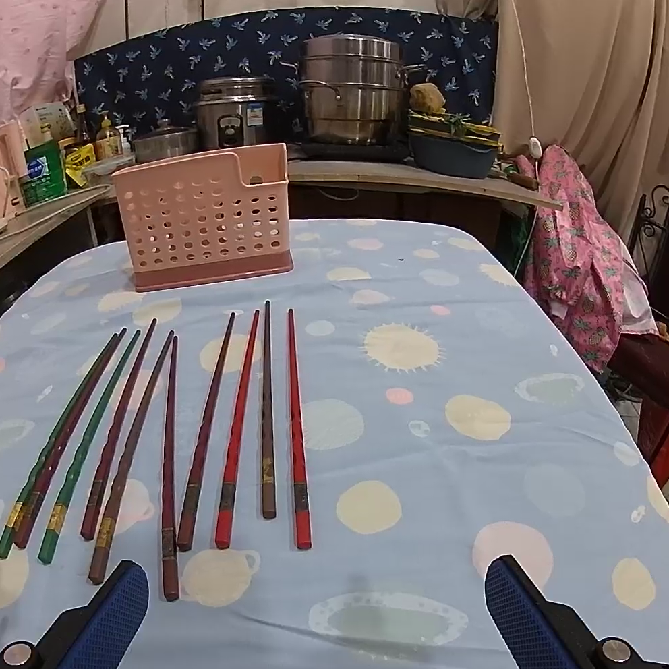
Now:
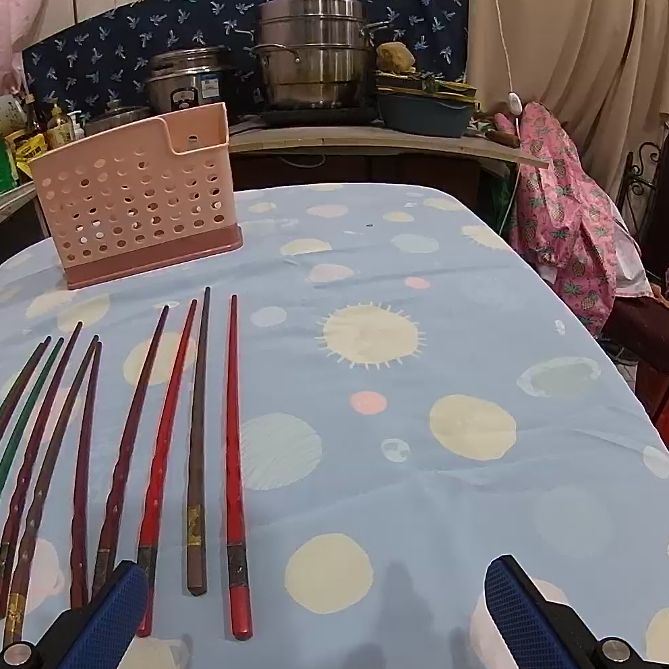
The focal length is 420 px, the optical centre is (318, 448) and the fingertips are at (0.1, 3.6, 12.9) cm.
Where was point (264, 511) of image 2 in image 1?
[321, 464]
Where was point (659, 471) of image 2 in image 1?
[627, 461]
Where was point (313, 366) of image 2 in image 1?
[356, 367]
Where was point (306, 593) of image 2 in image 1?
[352, 519]
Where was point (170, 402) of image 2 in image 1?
[243, 386]
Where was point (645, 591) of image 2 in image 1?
[611, 546]
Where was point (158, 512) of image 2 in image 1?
[237, 461]
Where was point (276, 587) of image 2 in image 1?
[330, 515]
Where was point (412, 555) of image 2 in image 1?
[430, 501]
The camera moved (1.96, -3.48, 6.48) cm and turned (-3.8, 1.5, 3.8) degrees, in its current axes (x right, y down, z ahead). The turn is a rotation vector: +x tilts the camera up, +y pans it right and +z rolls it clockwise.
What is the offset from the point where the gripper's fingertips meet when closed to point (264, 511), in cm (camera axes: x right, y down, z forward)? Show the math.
In image 1: (321, 464)
Lens distortion: small
Corrected for the turn = (321, 464) rotated by (3.8, -1.5, -3.8) degrees = (310, 436)
Disparity in y = 436 - 511 = -75 px
Pixels from centre = 436 - 448 = -12 px
Depth = (focal length * move down - pixels from centre * move ahead) / disparity = (420 * (-3.48) - (-12) * 6.48) / (-75) = (-1461.6 - (-77.76)) / (-75) = -1383.84 / (-75) = 18.5 cm
Right of the camera = (x - centre x) * depth / focal length = (264 - 318) * 18.5 / 420 = -2.4 cm
Down from the camera = (y - centre y) * depth / focal length = (511 - 448) * 18.5 / 420 = 2.8 cm
From the fingertips = (right, down, depth) - fingertips = (-2.4, 2.8, 18.5) - (0.1, 3.6, 12.9) = (-2.5, -0.8, 5.6) cm
Between the fingers? no
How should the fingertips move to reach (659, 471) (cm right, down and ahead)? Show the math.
In image 1: (627, 461)
Lens distortion: too large to triangulate
Estimated depth ~ 18.3 cm
Right of the camera ~ 19.8 cm
Down from the camera ~ 1.3 cm
From the fingertips = (right, down, depth) - fingertips = (19.8, 1.3, 18.3) - (0.1, 3.6, 12.9) = (19.7, -2.3, 5.4) cm
Between the fingers? no
